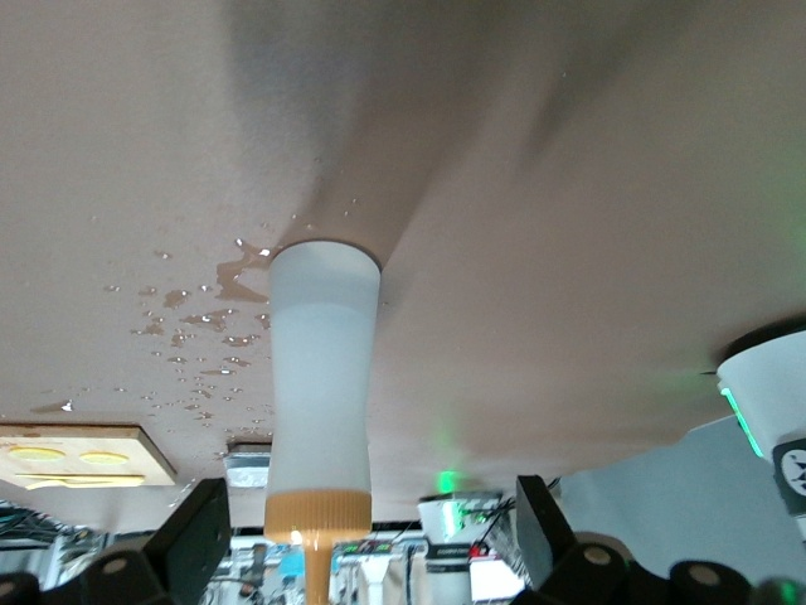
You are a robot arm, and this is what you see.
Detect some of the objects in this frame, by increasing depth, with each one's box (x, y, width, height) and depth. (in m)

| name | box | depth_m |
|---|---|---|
| white plastic bottle | [264, 241, 116, 364] | 0.276 |
| beige wooden board | [0, 424, 175, 63] | 0.693 |

